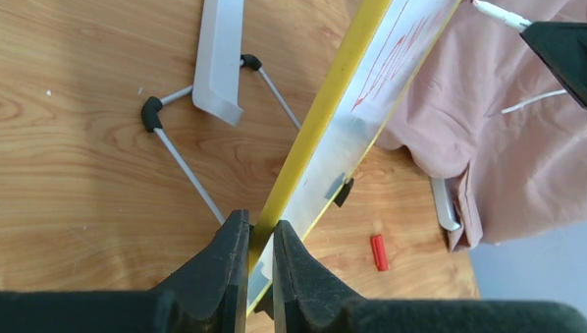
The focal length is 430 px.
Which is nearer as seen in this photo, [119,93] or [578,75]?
[119,93]

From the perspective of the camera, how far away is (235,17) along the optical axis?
1.198ft

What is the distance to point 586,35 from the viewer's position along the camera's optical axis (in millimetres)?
325

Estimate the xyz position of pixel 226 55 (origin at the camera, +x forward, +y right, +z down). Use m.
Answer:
(0.338, -0.054, -0.089)

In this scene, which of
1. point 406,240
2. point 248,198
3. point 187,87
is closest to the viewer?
point 187,87

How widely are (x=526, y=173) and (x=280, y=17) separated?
0.471 meters

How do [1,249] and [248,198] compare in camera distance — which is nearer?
[1,249]

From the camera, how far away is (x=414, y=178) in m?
0.681

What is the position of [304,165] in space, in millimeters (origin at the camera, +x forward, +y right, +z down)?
(126, 3, 0)

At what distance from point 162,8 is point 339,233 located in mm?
270

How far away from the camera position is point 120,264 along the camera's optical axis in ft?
0.768

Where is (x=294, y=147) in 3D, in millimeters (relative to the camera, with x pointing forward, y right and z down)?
(124, 0, -5)

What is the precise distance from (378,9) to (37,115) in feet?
0.648

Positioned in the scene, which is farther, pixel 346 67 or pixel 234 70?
pixel 234 70

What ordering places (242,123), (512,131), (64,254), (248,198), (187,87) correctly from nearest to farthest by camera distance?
(64,254), (187,87), (248,198), (242,123), (512,131)

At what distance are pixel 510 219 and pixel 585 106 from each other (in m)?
0.449

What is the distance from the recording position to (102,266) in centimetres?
22.5

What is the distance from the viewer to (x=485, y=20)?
570 millimetres

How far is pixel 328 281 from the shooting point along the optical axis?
0.087m

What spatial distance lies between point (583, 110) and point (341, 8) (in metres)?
0.373

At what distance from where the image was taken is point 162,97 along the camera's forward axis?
0.298m

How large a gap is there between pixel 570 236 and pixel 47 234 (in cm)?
84.5

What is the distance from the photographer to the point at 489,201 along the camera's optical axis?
75.3 cm
